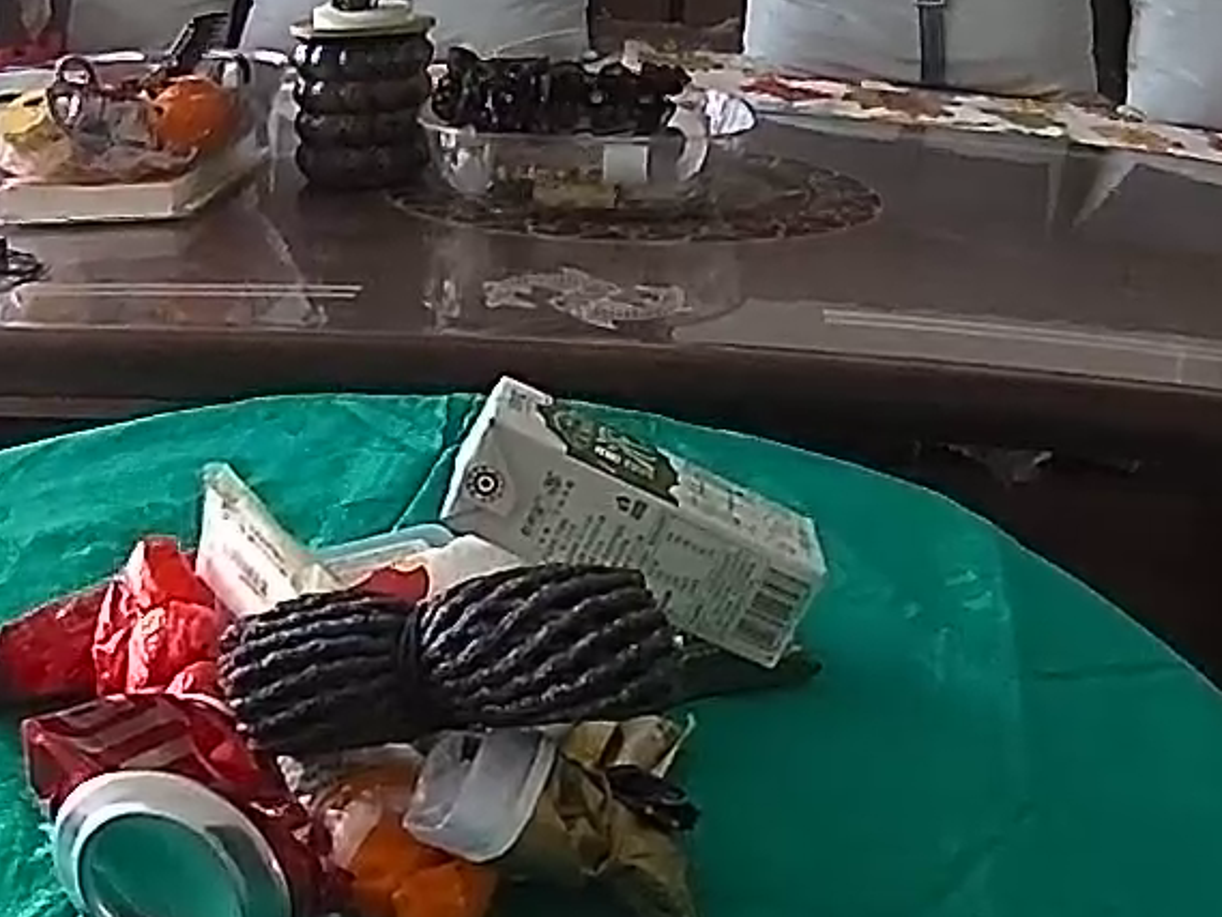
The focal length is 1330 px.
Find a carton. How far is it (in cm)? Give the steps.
Pixel: (636, 518)
Endpoints: (460, 446), (807, 611)
Size in pixels = sqrt((807 - 460)**2 + (611 - 446)**2) = 384 px
True size ~ 12.3 cm
Depth = focal length * true size / size in pixels = 1330 * 12.3 / 384 = 42.6 cm
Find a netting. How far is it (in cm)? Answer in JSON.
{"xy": [454, 658], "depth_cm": 31.7}
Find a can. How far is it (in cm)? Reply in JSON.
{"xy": [175, 862], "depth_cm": 30.3}
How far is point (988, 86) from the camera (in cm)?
190.4
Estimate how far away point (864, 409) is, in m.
0.652
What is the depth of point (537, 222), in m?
0.840
